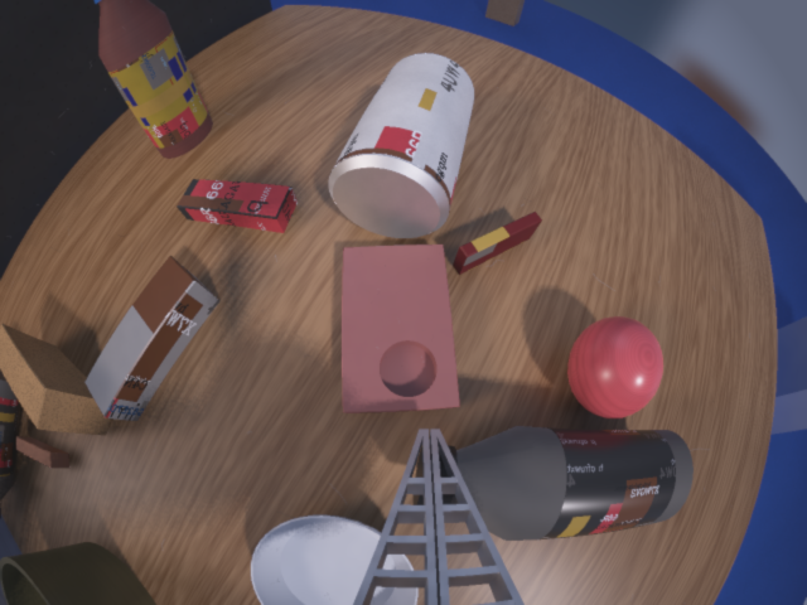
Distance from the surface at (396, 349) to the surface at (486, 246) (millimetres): 72
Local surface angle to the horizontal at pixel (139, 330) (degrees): 0
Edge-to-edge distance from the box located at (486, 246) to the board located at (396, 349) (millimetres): 7
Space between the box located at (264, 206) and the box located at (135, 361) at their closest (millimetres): 41
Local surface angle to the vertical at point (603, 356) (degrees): 39
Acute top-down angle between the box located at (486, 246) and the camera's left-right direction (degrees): 29
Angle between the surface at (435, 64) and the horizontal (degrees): 7
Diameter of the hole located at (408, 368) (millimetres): 27
